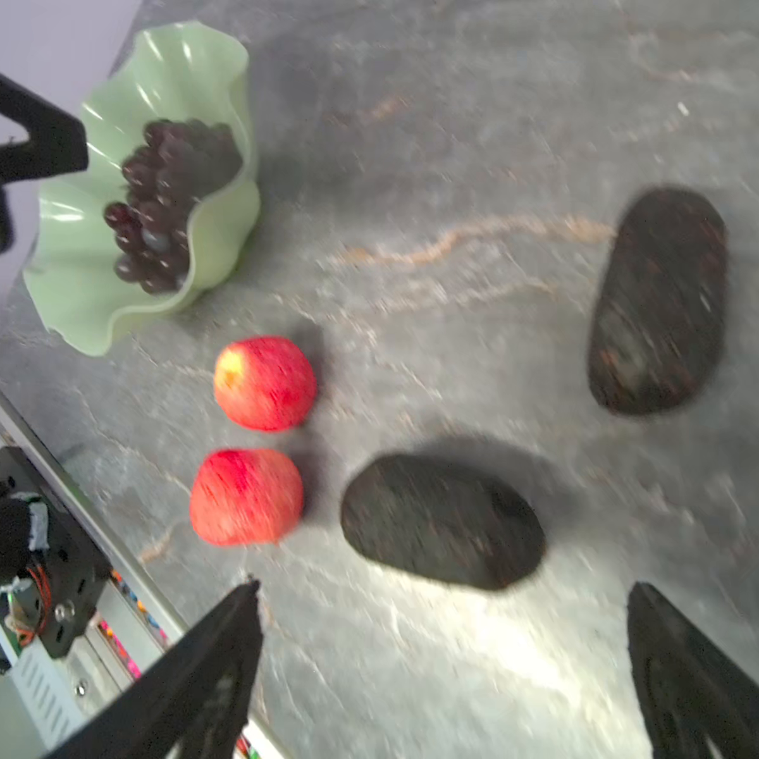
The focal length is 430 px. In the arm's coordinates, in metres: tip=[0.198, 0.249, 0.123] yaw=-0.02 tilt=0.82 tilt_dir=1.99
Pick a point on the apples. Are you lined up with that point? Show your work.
Apples: pixel (248, 498)
Spot straight below the gripper: (524, 555)
Offset right in the image: about -0.135 m
Offset up in the image: about 0.019 m
Image right, in the arm's axes = (cos(yaw), sin(yaw)) = (cos(-0.02), sin(-0.02)) = (1.000, -0.020)
Image up, in the arm's axes = (-sin(yaw), cos(yaw)) = (0.020, 1.000)
Move = offset right * image right + offset up * image up = -0.135 * (1.000, -0.020) + 0.019 * (0.020, 1.000) = (-0.135, 0.022) m
New position = tip + move = (0.198, 0.249) + (-0.135, 0.022) = (0.063, 0.271) m
Length of the move = sqrt((-0.135)^2 + 0.022^2) = 0.137 m
Lined up (within 0.02 m)? 0.137 >= 0.02, so no
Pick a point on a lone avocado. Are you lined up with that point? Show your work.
Lone avocado: pixel (660, 302)
Spot straight below the gripper: (524, 555)
Offset right in the image: about 0.056 m
Offset up in the image: about 0.082 m
Image right, in the arm's axes = (cos(yaw), sin(yaw)) = (cos(-0.02), sin(-0.02)) = (1.000, -0.020)
Image up, in the arm's axes = (-sin(yaw), cos(yaw)) = (0.020, 1.000)
Move = offset right * image right + offset up * image up = 0.056 * (1.000, -0.020) + 0.082 * (0.020, 1.000) = (0.058, 0.081) m
New position = tip + move = (0.198, 0.249) + (0.058, 0.081) = (0.256, 0.330) m
Length of the move = sqrt(0.058^2 + 0.081^2) = 0.100 m
Lined up (within 0.02 m)? 0.100 >= 0.02, so no
